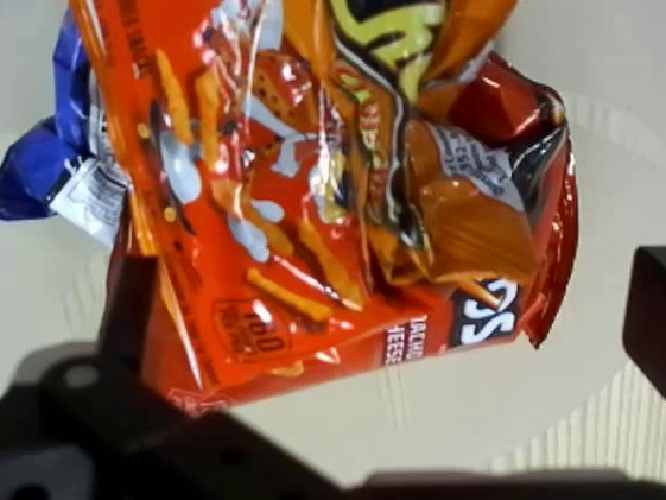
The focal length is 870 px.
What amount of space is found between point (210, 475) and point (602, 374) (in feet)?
0.623

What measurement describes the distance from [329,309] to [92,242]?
0.107m

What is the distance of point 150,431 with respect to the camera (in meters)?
0.099

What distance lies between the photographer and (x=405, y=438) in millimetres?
276

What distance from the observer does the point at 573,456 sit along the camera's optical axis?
1.260ft

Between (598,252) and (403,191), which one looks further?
(598,252)

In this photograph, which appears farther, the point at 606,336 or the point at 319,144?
the point at 606,336

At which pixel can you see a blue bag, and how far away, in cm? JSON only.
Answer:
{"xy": [29, 169], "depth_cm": 24.1}

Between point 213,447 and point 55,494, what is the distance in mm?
27

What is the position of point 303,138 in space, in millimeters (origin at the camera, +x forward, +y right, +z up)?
(186, -7, 24)

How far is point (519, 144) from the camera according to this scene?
214mm

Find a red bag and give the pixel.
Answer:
[539,295]

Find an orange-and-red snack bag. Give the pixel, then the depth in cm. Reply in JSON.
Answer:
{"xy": [284, 151], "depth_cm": 18.7}

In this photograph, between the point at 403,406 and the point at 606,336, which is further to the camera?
the point at 403,406

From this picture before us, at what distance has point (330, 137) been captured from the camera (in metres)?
0.186

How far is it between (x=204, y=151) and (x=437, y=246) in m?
0.056

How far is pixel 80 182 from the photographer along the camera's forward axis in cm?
23.9

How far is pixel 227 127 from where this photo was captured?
0.601ft

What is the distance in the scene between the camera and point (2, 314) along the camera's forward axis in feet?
0.816

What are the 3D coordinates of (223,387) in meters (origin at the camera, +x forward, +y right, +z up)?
(0.207, -0.026, -0.033)
